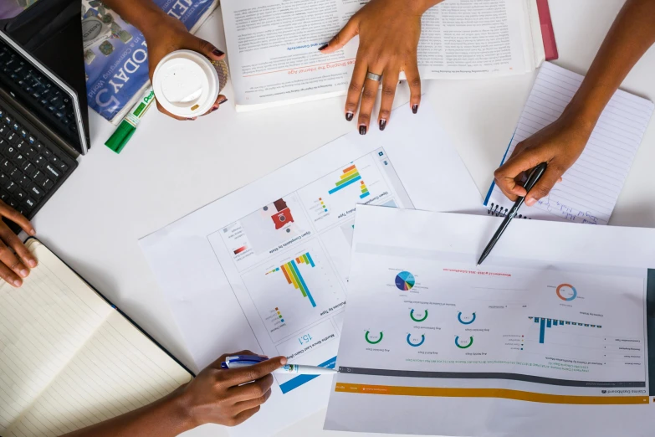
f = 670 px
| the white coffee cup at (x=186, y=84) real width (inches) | 3.1 |
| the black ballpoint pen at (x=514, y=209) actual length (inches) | 5.7 |
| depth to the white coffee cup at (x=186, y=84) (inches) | 29.8 |
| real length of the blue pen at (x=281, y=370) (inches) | 5.3 |
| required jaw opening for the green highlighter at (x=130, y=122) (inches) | 0.7 |
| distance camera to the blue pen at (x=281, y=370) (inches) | 31.4 |
